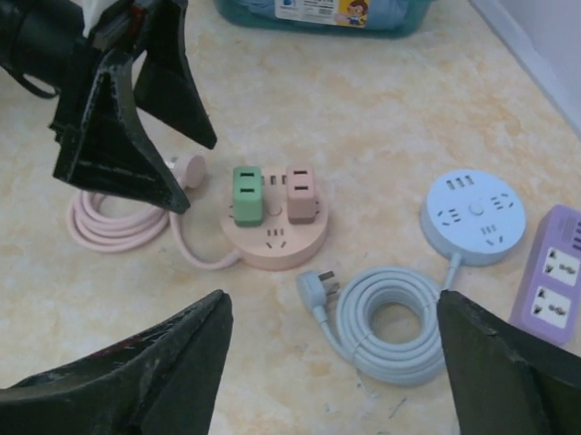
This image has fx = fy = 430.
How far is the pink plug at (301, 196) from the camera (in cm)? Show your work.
Real size ≈ 5.5 cm
Endpoints: (300, 165), (302, 223)
Size in the image = √((302 − 300)² + (223 − 165)²) = 58 px
Distance from the camera = focal length × real size ÷ size in the image = 430 × 5.5 ÷ 58 = 40.8 cm
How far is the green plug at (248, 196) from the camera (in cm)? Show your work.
Real size ≈ 5.6 cm
Endpoints: (248, 166), (248, 226)
Size in the image = 226 − 166 = 60 px
Distance from the camera = focal length × real size ÷ size in the image = 430 × 5.6 ÷ 60 = 40.1 cm
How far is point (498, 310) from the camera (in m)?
0.44
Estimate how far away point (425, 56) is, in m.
0.62
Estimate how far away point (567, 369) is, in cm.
8.0
